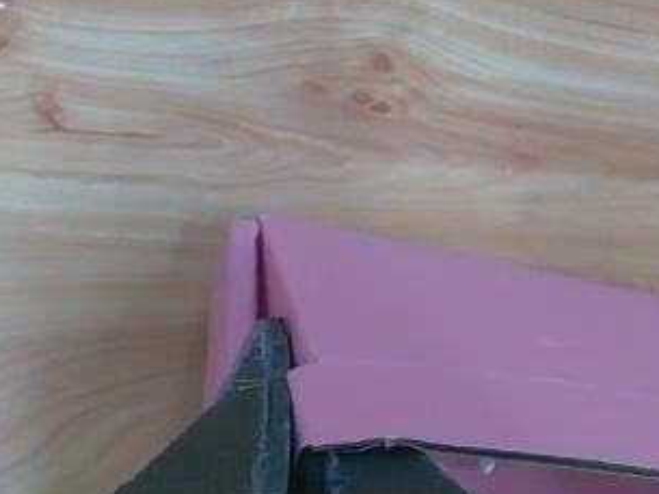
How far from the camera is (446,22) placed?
231 millimetres

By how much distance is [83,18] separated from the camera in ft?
0.669

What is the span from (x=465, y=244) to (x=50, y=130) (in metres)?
0.097

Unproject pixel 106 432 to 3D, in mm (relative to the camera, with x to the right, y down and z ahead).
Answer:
(-45, 38, 188)

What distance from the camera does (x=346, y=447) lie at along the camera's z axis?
96 millimetres

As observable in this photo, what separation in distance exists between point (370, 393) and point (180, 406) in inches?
3.43

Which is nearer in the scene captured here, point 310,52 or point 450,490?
point 450,490

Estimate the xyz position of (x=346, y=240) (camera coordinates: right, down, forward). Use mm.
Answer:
(4, -1, 206)

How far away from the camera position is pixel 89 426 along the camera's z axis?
188 millimetres

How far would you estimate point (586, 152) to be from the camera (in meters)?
0.236

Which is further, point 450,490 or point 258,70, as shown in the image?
point 258,70

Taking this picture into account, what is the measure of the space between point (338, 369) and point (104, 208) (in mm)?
90

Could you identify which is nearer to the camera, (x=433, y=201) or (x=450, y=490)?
(x=450, y=490)

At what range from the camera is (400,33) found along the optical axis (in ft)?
0.744

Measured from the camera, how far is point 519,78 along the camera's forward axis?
235 millimetres

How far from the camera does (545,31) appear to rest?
0.240m

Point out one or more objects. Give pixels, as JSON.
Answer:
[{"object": "box", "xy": [582, 361]}]

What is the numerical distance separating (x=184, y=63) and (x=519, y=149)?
0.084m
